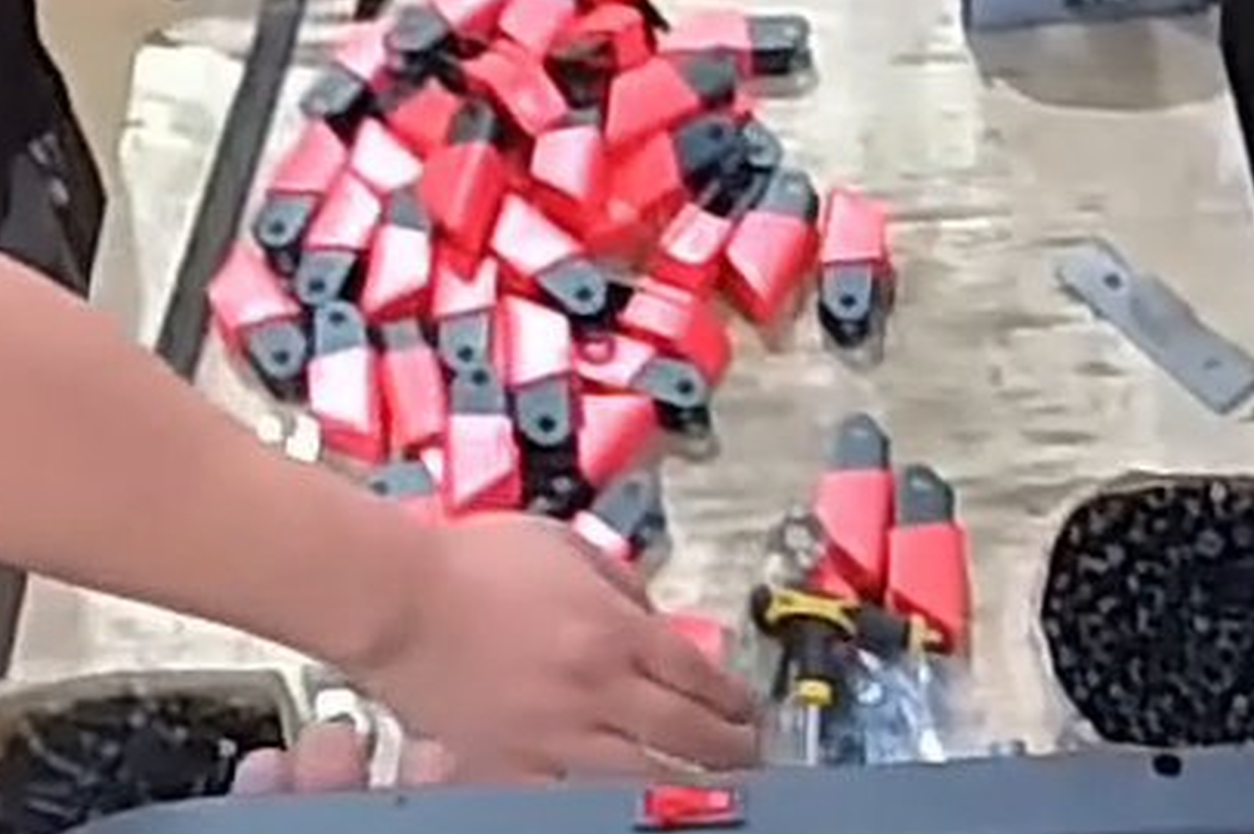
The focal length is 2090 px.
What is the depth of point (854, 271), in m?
1.048
